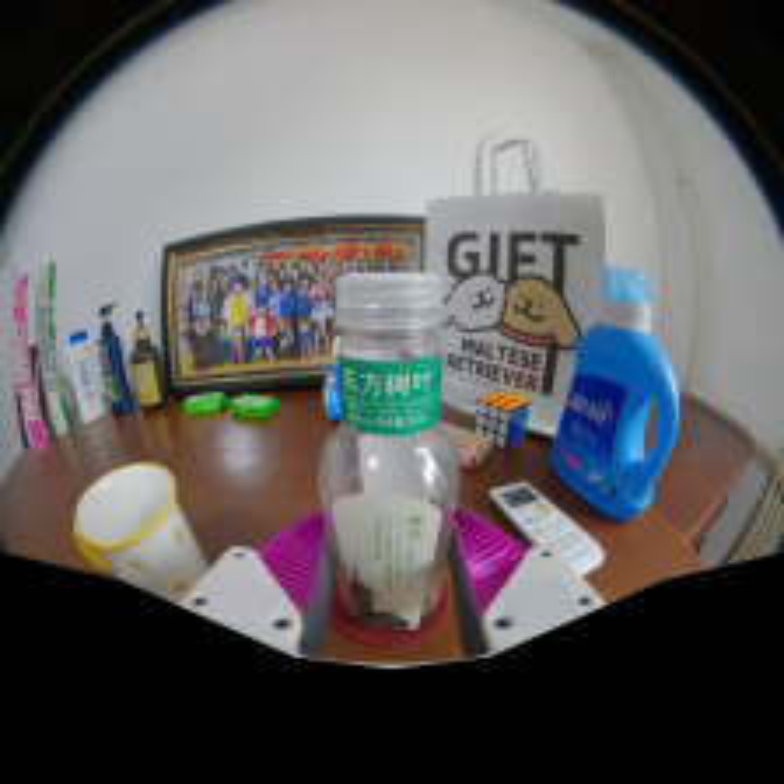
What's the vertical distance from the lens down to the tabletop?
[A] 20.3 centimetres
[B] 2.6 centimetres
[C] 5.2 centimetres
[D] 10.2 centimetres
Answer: A
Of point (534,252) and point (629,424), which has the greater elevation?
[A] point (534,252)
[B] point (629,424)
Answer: A
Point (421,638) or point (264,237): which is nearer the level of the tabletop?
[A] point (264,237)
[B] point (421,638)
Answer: B
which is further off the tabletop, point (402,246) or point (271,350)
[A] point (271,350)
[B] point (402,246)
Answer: B
